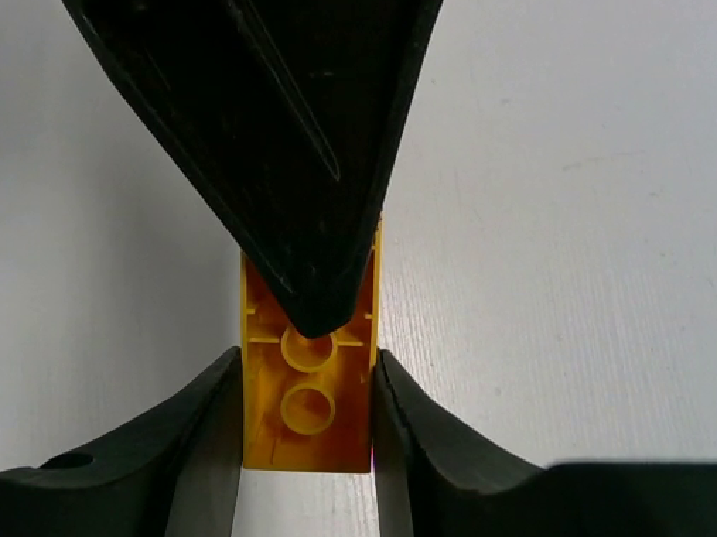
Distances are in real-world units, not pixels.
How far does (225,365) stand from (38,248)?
0.26 metres

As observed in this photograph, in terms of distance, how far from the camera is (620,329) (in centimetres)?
36.2

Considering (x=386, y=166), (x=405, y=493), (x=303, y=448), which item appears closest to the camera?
(x=405, y=493)

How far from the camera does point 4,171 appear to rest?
1.099 ft

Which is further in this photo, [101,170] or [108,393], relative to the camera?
[101,170]

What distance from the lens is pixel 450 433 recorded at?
3.59 inches

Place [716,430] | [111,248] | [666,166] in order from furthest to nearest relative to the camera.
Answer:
[666,166]
[716,430]
[111,248]

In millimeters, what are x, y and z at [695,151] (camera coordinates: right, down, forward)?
(240, -83, 408)

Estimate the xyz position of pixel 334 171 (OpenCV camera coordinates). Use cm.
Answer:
(-0.5, -1.9, 10.9)

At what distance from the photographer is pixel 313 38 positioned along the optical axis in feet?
0.33

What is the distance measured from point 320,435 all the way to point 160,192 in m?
0.25

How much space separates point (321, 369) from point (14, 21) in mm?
369

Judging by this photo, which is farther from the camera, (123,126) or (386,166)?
(123,126)

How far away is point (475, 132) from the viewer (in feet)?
1.27

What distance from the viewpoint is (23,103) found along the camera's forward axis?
13.72 inches

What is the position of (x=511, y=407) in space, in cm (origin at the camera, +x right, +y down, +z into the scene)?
(9.3, 8.5, 33.8)

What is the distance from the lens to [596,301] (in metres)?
0.36

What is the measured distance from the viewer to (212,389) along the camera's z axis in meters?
0.11

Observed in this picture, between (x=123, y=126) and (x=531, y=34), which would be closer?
(x=123, y=126)

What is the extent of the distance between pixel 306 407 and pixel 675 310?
324mm

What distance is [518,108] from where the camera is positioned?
398 millimetres

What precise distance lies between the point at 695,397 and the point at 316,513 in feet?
0.82

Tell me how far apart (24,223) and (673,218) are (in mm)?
424
